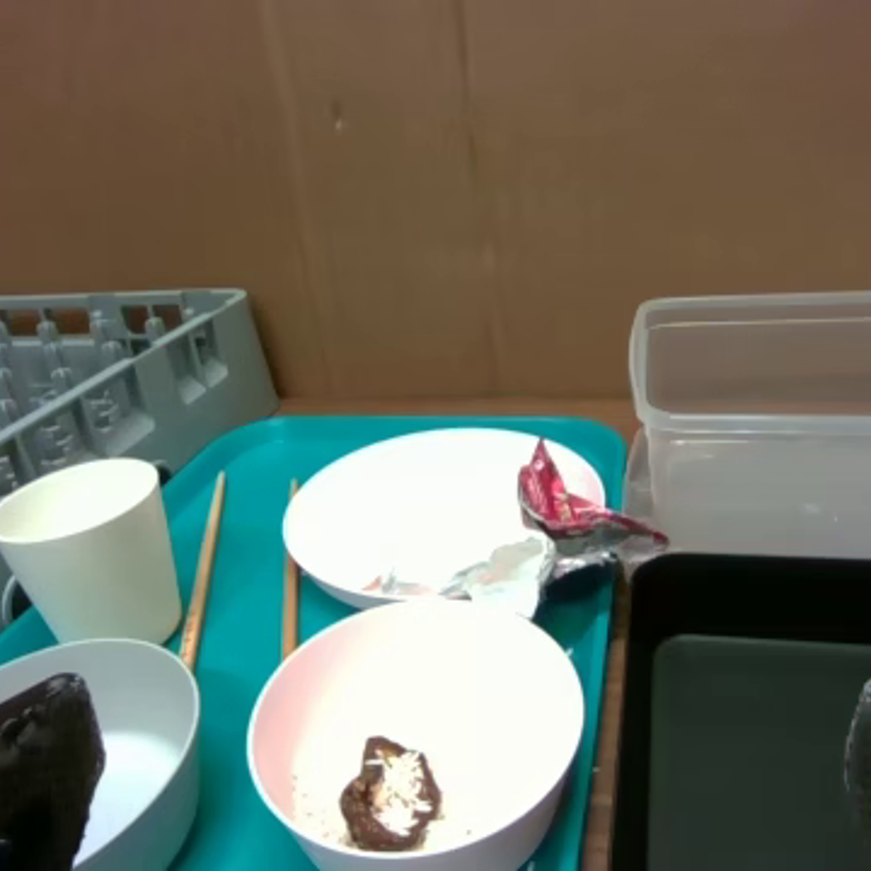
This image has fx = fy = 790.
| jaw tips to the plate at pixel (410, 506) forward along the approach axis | 35.9 cm |
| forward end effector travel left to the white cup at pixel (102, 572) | 22.7 cm |
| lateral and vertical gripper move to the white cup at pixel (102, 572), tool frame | left by 17.0 cm, down by 13.6 cm |
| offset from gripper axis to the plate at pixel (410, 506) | left by 4.0 cm, down by 17.7 cm |
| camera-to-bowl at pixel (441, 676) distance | 32.9 cm |
